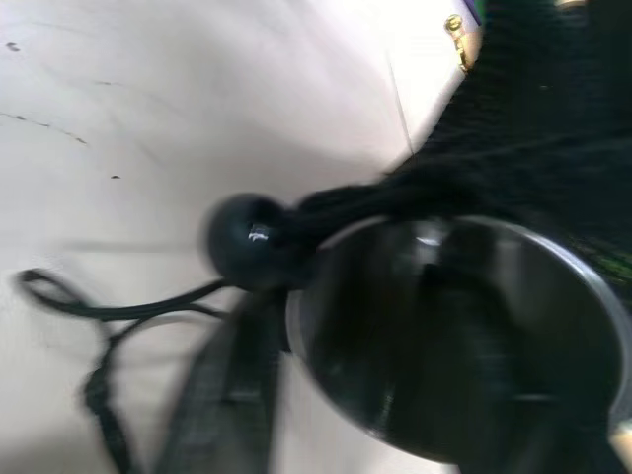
**Tell me the distance from the viewpoint to the metal cup at [465, 335].**
About 7.2 centimetres

**Estimate how far from the lens the point at [351, 205] is.**
About 8.3 centimetres

**Say the depth of the point at [492, 368].**
About 6.6 centimetres

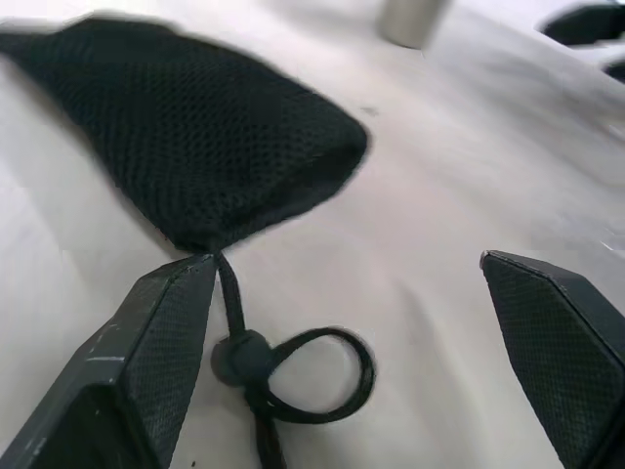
**Tell me the distance from the viewpoint to the point at [593, 319].**
About 6.5 centimetres

**Estimate how far from the lens the point at [128, 234] is.**
About 11.5 centimetres

**Say the depth of the point at [80, 97].**
About 14.2 centimetres

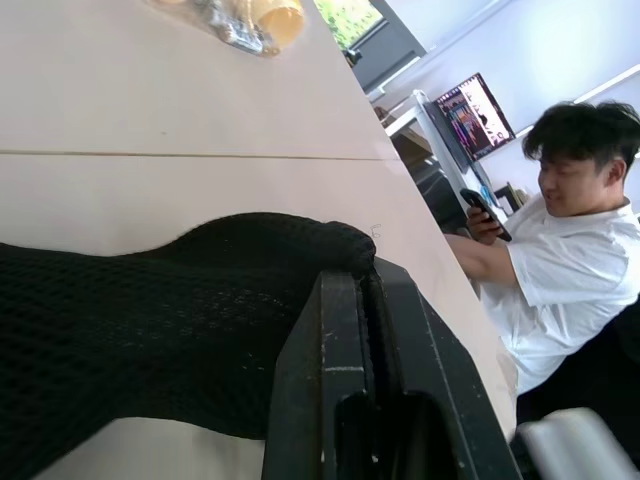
**Tell me the distance from the viewpoint to the point at [494, 289].**
About 93.8 centimetres

**Estimate how far from the lens the white shirt at [561, 291] is.**
About 87.6 centimetres

**Say the depth of the point at [249, 312].**
About 8.9 centimetres

